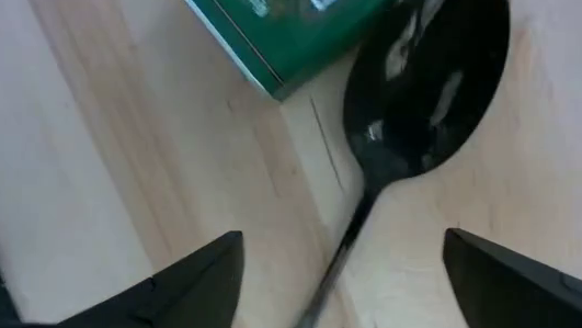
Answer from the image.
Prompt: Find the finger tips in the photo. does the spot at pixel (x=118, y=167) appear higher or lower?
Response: Higher

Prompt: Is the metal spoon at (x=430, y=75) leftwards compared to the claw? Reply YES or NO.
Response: NO

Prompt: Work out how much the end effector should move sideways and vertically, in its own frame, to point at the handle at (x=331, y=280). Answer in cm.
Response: Left 0.5 centimetres, then down 2.5 centimetres

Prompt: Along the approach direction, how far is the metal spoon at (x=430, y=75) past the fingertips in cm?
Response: 1.8 centimetres

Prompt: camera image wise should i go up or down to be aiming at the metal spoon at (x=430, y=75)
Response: Up

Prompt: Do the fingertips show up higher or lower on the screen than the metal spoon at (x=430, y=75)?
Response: Lower

